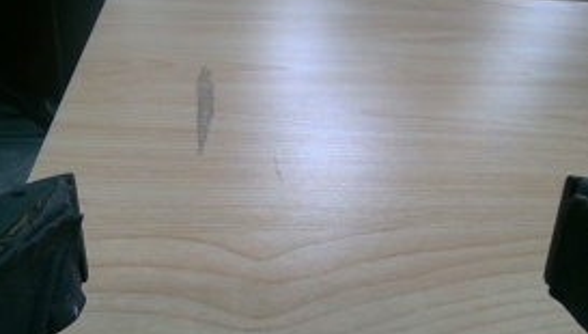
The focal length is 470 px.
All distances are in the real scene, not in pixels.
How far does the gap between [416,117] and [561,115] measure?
3.79 inches

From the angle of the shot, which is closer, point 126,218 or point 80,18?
point 126,218

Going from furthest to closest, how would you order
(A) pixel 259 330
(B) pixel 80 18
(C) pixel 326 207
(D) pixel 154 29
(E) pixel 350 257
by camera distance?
(B) pixel 80 18 → (D) pixel 154 29 → (C) pixel 326 207 → (E) pixel 350 257 → (A) pixel 259 330

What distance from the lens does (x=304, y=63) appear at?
1.027ft

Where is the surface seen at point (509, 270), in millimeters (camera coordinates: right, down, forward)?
(82, 40, 181)

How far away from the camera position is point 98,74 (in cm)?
26.7

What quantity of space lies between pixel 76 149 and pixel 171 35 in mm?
144

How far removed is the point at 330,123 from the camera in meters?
0.254

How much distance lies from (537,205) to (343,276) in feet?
0.351

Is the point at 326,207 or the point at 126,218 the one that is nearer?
the point at 126,218

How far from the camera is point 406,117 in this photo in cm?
27.0

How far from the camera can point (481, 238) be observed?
0.194 metres

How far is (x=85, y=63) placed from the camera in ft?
0.906

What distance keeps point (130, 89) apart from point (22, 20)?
1140 mm

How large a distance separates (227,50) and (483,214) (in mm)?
194

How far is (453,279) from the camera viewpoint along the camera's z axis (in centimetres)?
17.4

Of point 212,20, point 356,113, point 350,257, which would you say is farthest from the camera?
point 212,20

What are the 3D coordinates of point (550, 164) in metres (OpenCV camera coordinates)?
(0.131, -0.001, 0.247)

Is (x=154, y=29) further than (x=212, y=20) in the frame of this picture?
No

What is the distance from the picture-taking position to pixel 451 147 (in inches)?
9.83

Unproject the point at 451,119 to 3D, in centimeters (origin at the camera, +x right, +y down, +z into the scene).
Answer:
(9.0, -2.7, 27.5)

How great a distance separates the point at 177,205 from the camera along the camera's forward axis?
0.613ft
